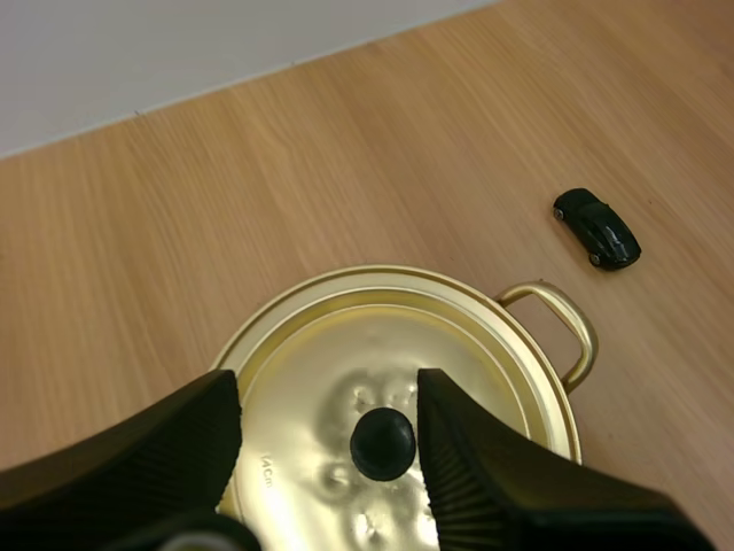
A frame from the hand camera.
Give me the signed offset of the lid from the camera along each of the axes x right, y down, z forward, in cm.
-2.3, 4.1, 21.4

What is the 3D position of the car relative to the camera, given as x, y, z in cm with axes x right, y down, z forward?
15.8, -1.8, 29.4

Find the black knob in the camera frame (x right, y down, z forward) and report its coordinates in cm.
0.3, 6.2, 16.7

